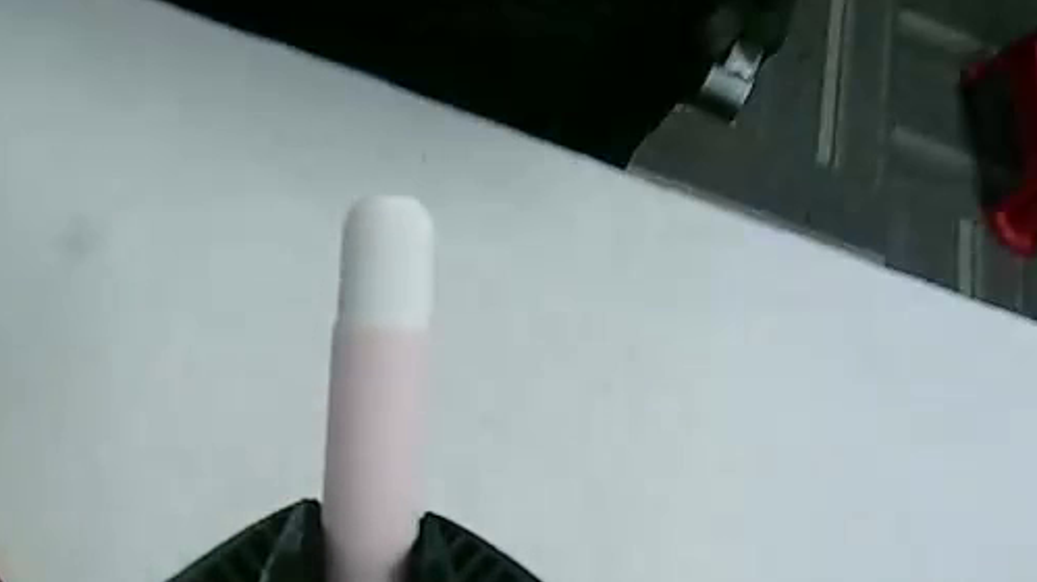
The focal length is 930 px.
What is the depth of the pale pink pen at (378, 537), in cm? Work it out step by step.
Actual size ~ 1.2 cm
Edges: (325, 534), (412, 539)
Size in the image = sqrt((412 - 325)**2 + (539 - 534)**2) = 87 px
Depth = focal length * actual size / size in the image = 930 * 1.2 / 87 = 12.8 cm
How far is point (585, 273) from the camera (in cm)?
35.7
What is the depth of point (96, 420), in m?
0.301
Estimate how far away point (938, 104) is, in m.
1.349
